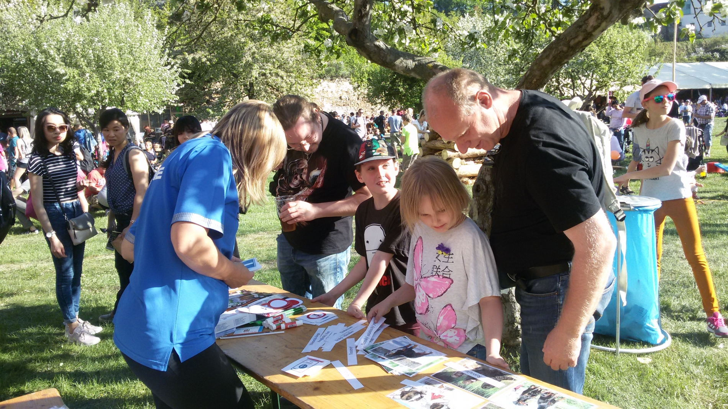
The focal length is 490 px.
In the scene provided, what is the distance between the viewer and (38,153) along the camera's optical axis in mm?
4211

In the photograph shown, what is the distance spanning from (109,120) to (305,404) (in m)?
3.26

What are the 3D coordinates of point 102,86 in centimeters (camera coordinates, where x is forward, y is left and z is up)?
(1952, 1033, 467)

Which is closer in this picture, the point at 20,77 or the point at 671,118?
the point at 671,118

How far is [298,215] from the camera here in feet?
9.07

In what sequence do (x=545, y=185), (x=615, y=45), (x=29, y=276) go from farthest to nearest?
(x=615, y=45), (x=29, y=276), (x=545, y=185)

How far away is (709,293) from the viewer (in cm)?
375

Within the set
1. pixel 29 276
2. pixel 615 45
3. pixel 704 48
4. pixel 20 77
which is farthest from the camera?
pixel 704 48

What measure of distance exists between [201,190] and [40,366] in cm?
331

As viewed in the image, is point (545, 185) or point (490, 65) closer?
point (545, 185)

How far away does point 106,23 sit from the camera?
2025 cm

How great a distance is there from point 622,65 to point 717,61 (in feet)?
174

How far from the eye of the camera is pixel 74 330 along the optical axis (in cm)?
428

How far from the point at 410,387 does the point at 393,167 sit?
1.28 meters

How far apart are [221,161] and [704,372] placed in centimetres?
332

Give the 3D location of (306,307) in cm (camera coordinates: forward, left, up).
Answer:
(261, 30, -54)

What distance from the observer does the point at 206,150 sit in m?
1.66

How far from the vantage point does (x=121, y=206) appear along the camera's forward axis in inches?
158

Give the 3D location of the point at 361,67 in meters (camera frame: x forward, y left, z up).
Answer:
(44.28, 0.26, 12.31)

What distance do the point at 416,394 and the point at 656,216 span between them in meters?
3.32

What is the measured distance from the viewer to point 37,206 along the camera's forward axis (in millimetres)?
4199

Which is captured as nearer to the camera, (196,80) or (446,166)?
(446,166)

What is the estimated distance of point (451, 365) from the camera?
1823 millimetres
